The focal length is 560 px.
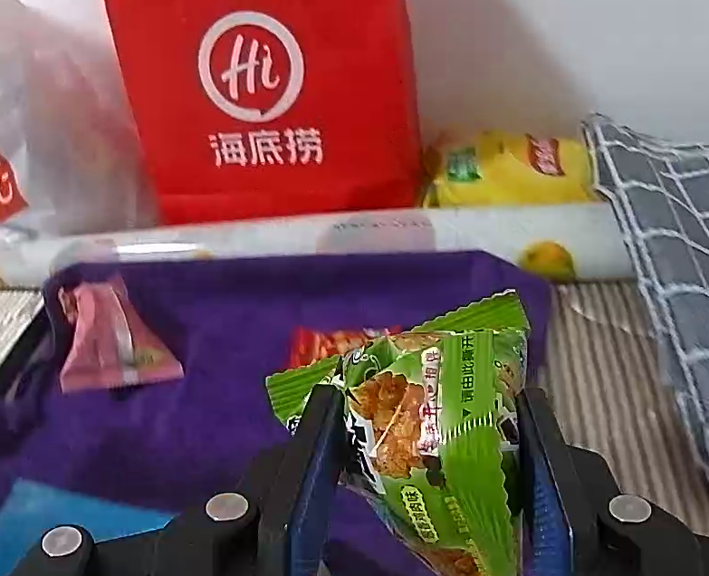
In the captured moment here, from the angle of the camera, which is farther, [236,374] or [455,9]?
[455,9]

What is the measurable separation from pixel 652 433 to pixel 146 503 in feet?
0.91

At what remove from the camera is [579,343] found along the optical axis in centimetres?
33.3

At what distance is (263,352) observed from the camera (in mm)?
358

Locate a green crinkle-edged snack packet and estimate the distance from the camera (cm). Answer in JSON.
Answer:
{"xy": [445, 460], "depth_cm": 9.4}

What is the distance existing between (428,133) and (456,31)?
103 millimetres

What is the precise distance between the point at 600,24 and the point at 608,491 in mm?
474

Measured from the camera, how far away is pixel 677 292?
27.2 cm

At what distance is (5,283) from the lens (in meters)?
0.46

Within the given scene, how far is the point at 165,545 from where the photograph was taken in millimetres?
71

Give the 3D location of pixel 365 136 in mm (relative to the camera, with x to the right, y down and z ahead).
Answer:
(7, -109, 393)

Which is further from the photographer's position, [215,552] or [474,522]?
[474,522]

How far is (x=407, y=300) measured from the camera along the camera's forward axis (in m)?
0.37

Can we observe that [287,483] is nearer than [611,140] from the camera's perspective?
Yes

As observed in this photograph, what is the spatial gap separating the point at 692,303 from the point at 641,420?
72mm

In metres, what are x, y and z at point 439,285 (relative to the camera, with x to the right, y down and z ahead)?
(0.056, -0.001, 0.364)

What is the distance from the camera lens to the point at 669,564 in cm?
5.9

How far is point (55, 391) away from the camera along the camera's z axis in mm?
351
